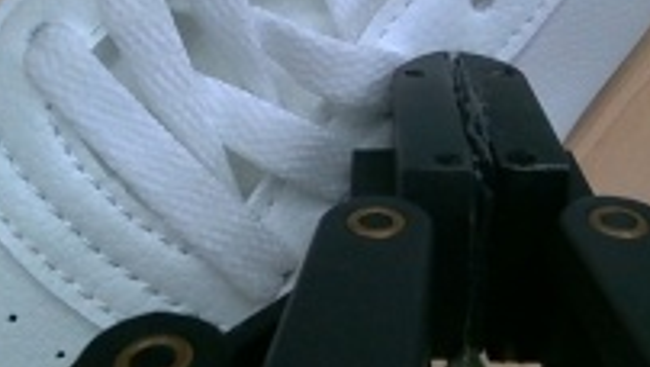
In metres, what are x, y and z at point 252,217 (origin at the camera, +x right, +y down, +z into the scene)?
(-0.012, 0.005, 0.118)

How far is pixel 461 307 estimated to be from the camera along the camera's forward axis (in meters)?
0.082

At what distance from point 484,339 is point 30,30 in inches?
3.29

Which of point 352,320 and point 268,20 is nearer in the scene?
point 352,320

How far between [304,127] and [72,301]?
0.049m

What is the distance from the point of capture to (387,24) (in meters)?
0.108

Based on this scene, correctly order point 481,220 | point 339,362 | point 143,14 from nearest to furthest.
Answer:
point 339,362 < point 481,220 < point 143,14

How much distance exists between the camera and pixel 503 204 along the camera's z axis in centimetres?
7.9

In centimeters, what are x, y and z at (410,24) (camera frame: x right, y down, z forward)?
(1.4, -2.5, 10.9)

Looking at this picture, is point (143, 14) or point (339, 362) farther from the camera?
point (143, 14)

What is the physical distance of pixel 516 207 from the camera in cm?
7.9

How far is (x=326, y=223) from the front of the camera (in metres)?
0.074

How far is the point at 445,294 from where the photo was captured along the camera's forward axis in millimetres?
81

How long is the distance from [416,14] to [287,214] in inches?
1.57

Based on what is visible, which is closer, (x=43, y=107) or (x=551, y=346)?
(x=551, y=346)

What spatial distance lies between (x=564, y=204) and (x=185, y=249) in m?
0.066

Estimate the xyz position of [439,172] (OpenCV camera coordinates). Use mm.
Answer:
(13, -1, 79)

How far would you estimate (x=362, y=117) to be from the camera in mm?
112

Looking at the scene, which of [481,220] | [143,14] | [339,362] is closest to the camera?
[339,362]

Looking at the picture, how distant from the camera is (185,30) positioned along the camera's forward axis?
0.109 m

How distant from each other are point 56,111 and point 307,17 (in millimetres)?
42

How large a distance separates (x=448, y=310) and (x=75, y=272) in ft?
0.224

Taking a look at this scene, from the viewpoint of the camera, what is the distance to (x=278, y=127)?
10.9 centimetres
